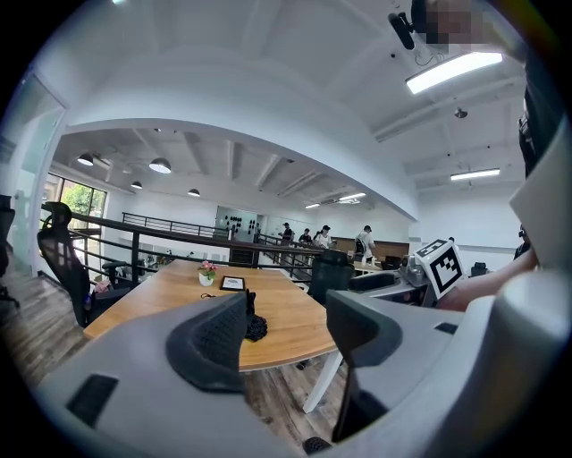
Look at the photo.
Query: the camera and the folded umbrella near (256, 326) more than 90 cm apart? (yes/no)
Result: no
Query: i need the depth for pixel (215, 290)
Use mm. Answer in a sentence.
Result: From where the picture was taken, pixel (215, 290) is about 674 mm away.
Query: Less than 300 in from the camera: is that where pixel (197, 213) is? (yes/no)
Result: yes
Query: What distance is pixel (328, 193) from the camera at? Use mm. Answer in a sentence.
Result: Pixel (328, 193) lies at roughly 5457 mm from the camera.
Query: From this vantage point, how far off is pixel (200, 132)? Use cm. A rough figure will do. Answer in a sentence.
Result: Seen from the camera, pixel (200, 132) lies at a depth of 122 cm.
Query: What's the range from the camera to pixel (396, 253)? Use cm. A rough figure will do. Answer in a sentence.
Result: Seen from the camera, pixel (396, 253) lies at a depth of 365 cm.
